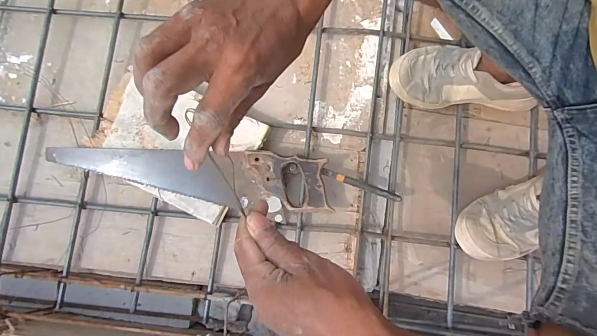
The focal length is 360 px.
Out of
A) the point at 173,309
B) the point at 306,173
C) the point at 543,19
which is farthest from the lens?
the point at 173,309

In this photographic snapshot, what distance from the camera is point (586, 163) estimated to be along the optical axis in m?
0.40

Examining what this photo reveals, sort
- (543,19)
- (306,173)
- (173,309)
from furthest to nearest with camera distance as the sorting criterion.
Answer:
1. (173,309)
2. (306,173)
3. (543,19)

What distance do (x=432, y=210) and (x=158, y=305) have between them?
551mm

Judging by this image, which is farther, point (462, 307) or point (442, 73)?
point (462, 307)

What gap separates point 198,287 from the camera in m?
0.67

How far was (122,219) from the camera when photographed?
656 millimetres

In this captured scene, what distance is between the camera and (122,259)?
25.56 inches

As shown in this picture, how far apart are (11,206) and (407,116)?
76.6 cm

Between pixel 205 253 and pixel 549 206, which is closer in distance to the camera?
pixel 549 206

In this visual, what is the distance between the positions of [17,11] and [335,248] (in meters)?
0.81

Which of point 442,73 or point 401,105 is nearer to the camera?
point 442,73

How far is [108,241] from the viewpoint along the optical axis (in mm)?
653

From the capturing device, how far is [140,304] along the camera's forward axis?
26.61 inches

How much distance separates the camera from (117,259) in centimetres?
65.0

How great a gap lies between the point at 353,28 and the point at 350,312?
0.60 m

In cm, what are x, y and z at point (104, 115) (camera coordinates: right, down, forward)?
(-36.0, -9.7, 65.9)

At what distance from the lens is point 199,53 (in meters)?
0.23

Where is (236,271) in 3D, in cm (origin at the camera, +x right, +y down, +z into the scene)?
(-11.1, 18.5, 63.9)

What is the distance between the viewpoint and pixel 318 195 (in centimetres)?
60.8

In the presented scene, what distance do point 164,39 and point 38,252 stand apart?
0.62 meters

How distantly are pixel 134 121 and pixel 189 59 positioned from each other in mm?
486

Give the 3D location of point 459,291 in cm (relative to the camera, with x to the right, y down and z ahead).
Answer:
(29.1, 22.3, 64.5)
